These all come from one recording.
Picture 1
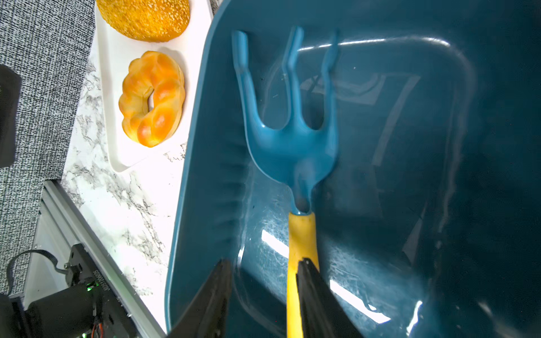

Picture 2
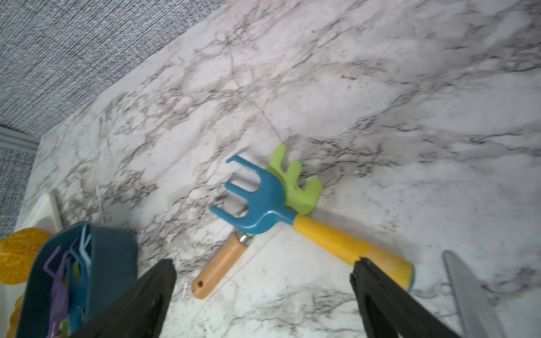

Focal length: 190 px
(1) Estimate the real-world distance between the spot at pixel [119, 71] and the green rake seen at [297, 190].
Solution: Approx. 53.6 centimetres
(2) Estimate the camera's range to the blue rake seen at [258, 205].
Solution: Approx. 21.3 centimetres
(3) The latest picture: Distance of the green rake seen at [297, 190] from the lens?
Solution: Approx. 21.5 centimetres
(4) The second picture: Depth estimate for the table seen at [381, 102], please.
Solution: Approx. 21.2 centimetres
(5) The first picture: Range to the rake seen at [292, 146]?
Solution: Approx. 13.2 centimetres
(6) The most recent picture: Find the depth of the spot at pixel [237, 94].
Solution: Approx. 31.1 centimetres
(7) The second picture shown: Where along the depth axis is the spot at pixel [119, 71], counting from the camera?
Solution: Approx. 47.4 centimetres
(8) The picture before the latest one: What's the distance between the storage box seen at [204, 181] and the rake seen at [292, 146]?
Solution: Approx. 6.7 centimetres
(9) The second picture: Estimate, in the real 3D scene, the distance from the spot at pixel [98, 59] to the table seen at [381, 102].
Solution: Approx. 59.2 centimetres
